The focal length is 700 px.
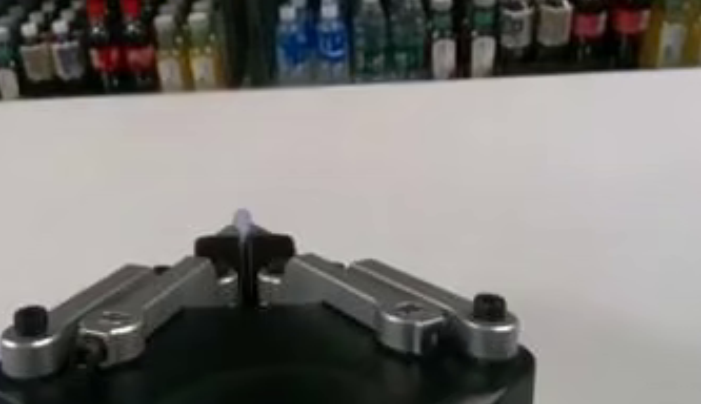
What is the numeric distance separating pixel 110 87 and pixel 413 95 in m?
1.041

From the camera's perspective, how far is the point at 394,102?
55.1cm

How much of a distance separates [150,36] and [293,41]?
0.300m

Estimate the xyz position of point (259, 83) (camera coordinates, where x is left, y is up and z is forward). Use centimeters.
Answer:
(18.4, 24.0, 137.8)

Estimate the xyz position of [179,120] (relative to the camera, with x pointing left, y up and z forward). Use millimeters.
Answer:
(137, 65, 544)

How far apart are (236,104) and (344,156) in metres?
0.122

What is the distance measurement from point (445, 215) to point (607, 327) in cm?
11.2

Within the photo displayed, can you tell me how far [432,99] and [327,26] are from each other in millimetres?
868

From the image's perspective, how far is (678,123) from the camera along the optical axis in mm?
509

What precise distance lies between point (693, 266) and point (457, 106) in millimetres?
209

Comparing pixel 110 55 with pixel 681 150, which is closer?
pixel 681 150

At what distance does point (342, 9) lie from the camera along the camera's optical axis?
1410 millimetres

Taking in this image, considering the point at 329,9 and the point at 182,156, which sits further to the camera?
the point at 329,9

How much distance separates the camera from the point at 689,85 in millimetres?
552

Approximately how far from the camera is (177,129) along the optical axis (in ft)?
1.744

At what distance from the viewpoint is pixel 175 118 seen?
0.544 metres

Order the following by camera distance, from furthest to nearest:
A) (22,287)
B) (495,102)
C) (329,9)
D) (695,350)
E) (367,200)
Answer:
(329,9)
(495,102)
(367,200)
(22,287)
(695,350)

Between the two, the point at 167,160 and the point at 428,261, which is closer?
the point at 428,261

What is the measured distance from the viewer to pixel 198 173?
0.480 m

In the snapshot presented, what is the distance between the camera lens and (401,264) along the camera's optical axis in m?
0.398

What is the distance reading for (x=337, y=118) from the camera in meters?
0.533

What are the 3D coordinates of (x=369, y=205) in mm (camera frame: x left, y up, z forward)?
(-10, -1, 443)

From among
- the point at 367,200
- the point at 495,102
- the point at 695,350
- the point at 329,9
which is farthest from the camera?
the point at 329,9
